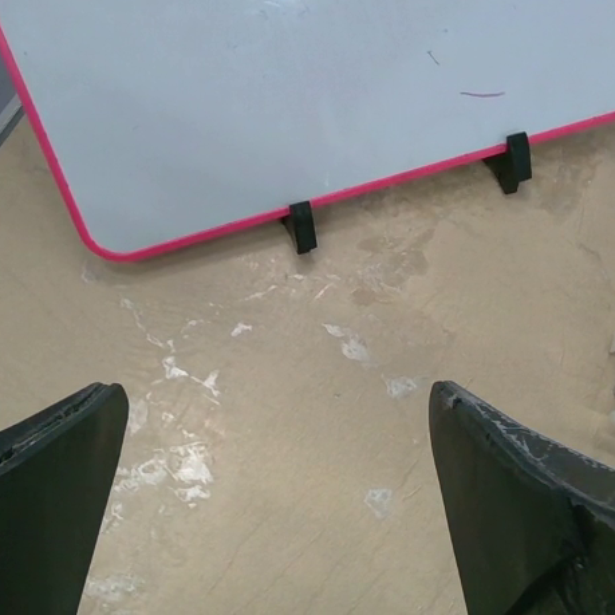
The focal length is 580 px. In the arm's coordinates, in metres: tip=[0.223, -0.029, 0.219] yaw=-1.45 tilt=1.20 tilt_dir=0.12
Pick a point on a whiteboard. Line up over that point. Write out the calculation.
Whiteboard: at (239, 93)
Going straight down, the gripper lands at: (281, 466)
Error right in the picture ≈ -0.027 m
Error up in the picture ≈ 0.200 m
Picture right, in the arm's axes = (cos(yaw), sin(yaw)) = (cos(-1.45), sin(-1.45)) = (0.121, -0.993)
Picture up, in the arm's axes = (-sin(yaw), cos(yaw)) = (0.993, 0.121)
Move = error right · picture right + error up · picture up = -0.027 · (0.121, -0.993) + 0.200 · (0.993, 0.121) = (0.195, 0.051) m
New position = tip + move = (0.223, -0.029) + (0.195, 0.051) = (0.418, 0.022) m
Length of the move = √(0.195² + 0.051²) = 0.202 m
Lined up before moving (within 0.02 m)? 0.202 ≥ 0.02, so no
